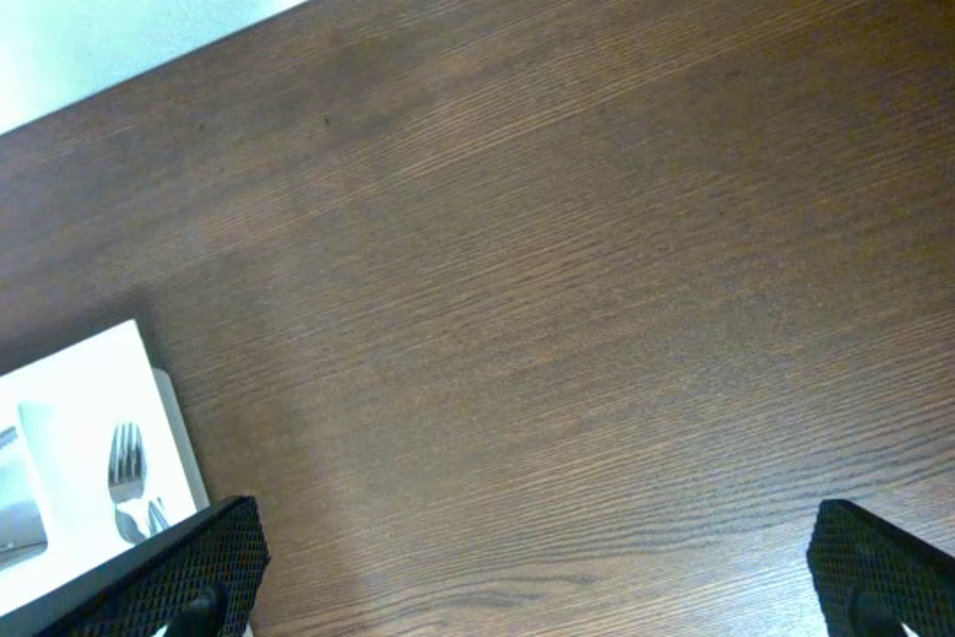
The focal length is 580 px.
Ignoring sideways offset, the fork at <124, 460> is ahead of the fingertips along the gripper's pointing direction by 22 centimetres.
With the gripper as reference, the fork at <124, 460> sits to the left.
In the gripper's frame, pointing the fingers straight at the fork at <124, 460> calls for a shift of 26 centimetres to the left and 16 centimetres down.
